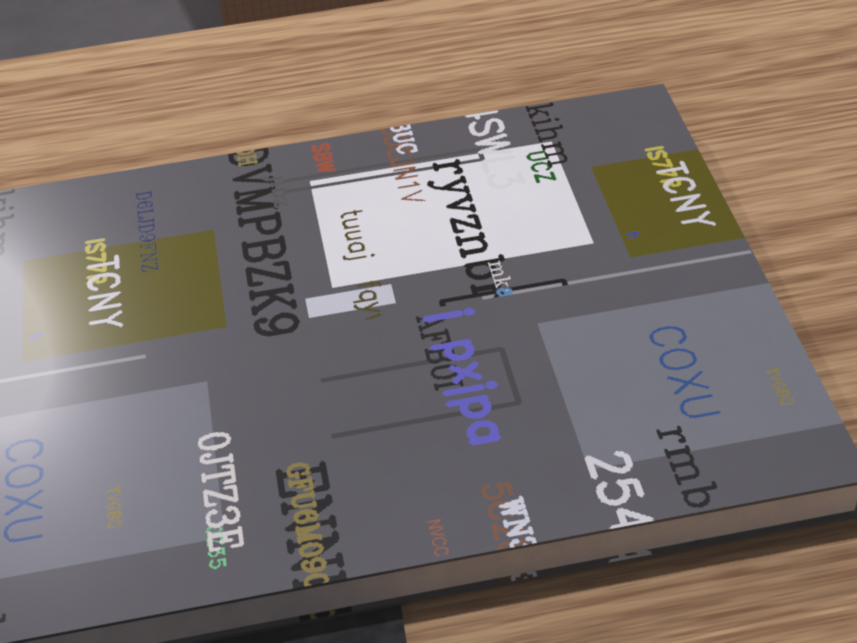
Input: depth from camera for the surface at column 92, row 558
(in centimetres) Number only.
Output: 33.2
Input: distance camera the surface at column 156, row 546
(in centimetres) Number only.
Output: 33.4
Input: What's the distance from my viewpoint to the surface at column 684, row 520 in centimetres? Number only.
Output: 33.5
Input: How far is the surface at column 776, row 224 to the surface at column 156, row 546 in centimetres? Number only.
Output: 19.4
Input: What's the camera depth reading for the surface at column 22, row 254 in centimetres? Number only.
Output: 40.9
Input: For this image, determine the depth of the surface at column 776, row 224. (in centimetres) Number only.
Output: 42.1
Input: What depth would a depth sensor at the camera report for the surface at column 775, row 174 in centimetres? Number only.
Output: 43.7
